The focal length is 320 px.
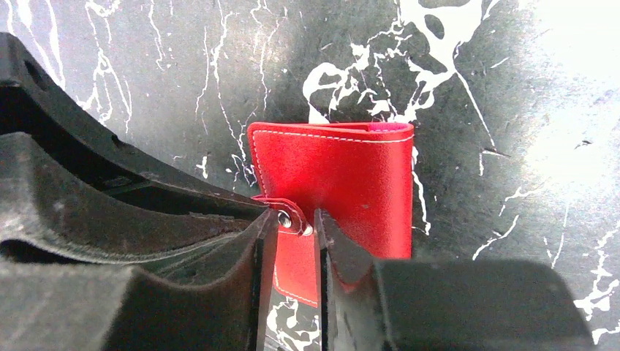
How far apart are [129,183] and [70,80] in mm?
170

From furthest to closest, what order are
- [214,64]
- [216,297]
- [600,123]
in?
[214,64] > [600,123] > [216,297]

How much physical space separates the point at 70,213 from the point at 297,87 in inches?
4.09

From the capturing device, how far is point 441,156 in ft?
0.425

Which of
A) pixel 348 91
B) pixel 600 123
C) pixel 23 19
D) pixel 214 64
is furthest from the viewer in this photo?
pixel 23 19

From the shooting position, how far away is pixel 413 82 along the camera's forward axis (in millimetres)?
122

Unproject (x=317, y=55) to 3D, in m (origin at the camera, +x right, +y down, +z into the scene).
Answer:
(0.003, -0.052, 0.134)

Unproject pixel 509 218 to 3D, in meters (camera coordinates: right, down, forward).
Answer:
(0.081, 0.016, 0.129)

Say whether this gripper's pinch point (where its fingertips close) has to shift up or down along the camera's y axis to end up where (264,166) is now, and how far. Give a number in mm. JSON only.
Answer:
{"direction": "up", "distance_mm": 24}

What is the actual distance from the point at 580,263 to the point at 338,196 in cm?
9.9

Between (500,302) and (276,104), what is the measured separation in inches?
5.37

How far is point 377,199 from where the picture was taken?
0.428ft

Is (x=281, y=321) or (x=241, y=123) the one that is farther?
(x=281, y=321)

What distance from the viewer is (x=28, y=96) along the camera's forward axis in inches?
2.84

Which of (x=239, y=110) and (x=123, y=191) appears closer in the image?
(x=123, y=191)

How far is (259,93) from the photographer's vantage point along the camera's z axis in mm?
155

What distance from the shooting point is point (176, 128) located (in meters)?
0.192

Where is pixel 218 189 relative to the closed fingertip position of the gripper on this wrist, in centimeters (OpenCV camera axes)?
(-3.3, -1.3, -0.8)

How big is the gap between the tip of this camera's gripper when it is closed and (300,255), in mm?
28

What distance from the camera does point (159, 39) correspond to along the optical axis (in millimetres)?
168

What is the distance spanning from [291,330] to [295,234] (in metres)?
0.114

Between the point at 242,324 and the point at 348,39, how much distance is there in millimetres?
109

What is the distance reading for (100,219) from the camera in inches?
2.91

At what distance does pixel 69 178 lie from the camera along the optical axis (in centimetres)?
6.9

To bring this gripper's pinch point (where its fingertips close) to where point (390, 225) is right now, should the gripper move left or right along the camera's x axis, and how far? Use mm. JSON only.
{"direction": "right", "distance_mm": 41}

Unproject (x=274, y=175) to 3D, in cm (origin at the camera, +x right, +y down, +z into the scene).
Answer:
(-1.7, -0.2, 15.3)

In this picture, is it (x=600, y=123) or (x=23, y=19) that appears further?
(x=23, y=19)
